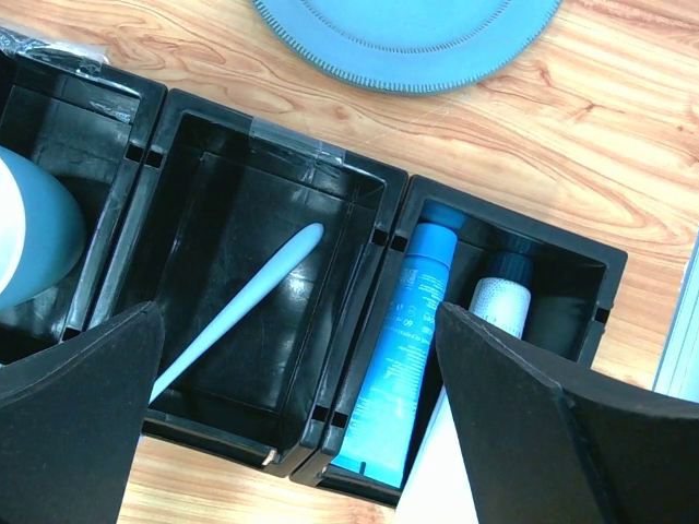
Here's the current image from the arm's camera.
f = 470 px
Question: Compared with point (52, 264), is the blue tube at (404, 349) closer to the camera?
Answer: no

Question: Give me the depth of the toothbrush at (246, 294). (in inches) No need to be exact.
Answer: 10 inches

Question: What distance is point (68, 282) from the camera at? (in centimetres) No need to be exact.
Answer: 27 centimetres

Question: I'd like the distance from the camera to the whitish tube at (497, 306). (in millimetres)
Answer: 286 millimetres

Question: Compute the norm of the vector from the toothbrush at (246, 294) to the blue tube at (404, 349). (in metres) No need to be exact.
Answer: 0.09 metres

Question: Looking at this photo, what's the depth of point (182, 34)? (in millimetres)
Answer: 282 millimetres

